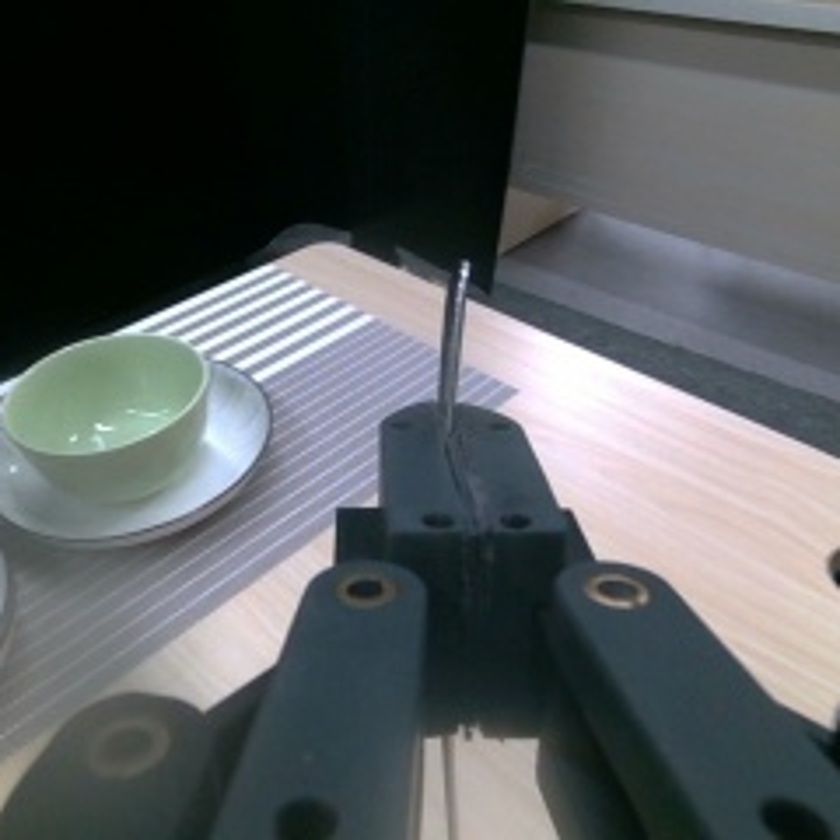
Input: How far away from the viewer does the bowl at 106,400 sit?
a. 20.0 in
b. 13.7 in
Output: a.
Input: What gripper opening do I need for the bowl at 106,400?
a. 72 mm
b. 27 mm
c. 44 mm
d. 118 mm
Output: d.
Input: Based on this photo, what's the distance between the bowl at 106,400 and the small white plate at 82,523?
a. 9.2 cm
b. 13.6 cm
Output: a.
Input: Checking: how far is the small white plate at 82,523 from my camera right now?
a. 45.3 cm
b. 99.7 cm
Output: a.
